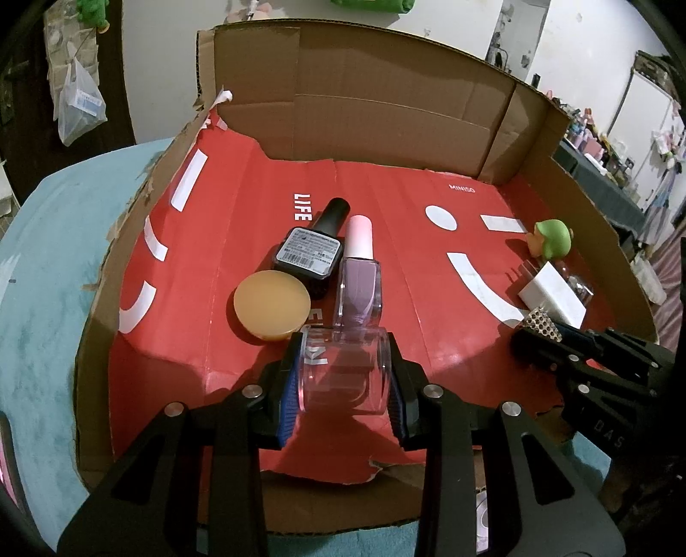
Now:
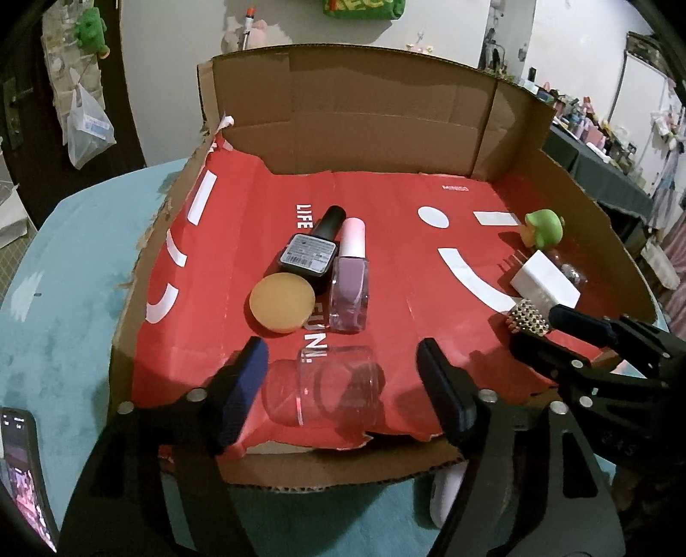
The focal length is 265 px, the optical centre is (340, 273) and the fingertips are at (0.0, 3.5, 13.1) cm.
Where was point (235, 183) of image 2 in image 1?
[227, 166]
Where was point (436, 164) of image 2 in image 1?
[444, 161]
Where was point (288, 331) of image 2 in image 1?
[278, 339]
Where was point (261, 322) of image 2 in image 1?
[248, 328]
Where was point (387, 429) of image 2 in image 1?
[397, 457]
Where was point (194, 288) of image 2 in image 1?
[175, 288]
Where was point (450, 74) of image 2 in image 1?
[469, 69]
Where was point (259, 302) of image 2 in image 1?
[245, 305]
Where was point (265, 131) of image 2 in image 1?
[265, 111]
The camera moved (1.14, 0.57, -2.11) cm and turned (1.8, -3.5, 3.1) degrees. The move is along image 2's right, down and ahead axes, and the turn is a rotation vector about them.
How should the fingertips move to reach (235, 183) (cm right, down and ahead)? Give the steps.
Match in image 1: (227, 166)
Lens distortion: too large to triangulate
Depth by eye ≈ 20.4 cm
Right of the camera ≈ -9.0 cm
Down from the camera ≈ -7.7 cm
From the fingertips = (right, down, depth) - fingertips = (-9.0, -7.7, 20.4) - (0.0, 3.5, 13.1) = (-9.0, -11.2, 7.3) cm
Between the fingers? no
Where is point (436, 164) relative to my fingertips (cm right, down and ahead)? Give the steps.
Match in image 1: (444, 161)
Lens distortion: too large to triangulate
Depth by eye ≈ 27.3 cm
Right of the camera ≈ 11.0 cm
Down from the camera ≈ -12.6 cm
From the fingertips = (right, down, depth) - fingertips = (11.0, -12.6, 27.3) - (0.0, 3.5, 13.1) = (11.0, -16.1, 14.2) cm
Between the fingers? no
